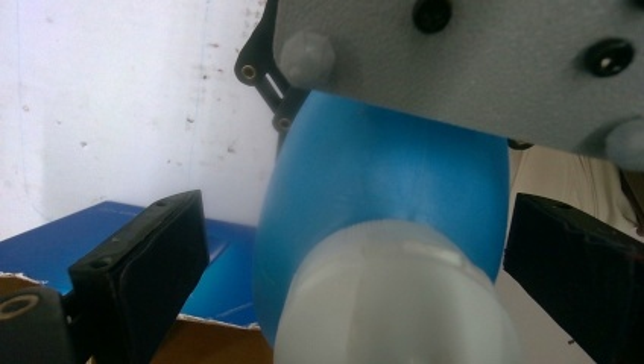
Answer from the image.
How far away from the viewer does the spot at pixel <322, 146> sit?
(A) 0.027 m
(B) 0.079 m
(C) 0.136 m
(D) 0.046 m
B
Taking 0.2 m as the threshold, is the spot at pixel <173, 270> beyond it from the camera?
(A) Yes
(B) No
B
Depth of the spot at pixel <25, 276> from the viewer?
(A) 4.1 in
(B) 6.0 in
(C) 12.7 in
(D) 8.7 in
D
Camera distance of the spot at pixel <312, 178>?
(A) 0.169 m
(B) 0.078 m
B
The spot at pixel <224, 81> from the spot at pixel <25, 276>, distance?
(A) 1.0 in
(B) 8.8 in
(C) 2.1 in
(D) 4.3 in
B
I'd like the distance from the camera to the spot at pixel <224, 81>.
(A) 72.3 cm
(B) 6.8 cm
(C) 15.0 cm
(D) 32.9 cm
D
